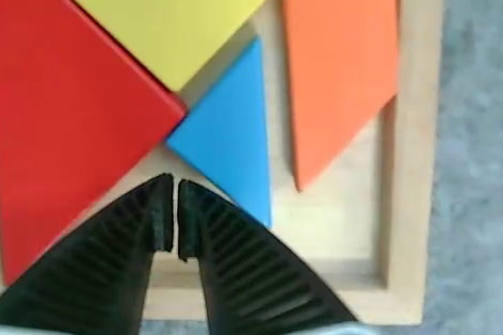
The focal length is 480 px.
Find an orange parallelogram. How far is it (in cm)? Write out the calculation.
Location: (341, 35)
Opposite edges: (285, 34), (398, 33)
Size in the image = sqrt((398 - 285)^2 + (34 - 33)^2) = 113 px
True size: about 2.6 cm
Distance = focal length * true size / size in the image = 480 * 2.6 / 113 = 11.0 cm
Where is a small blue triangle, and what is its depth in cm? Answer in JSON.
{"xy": [230, 138], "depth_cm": 11.7}
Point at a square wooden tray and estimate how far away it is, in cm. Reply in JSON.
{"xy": [417, 111], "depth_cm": 11.5}
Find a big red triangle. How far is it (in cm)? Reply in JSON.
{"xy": [59, 131], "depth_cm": 11.9}
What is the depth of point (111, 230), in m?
0.099
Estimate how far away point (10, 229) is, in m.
0.126
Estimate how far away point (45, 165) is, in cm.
12.1
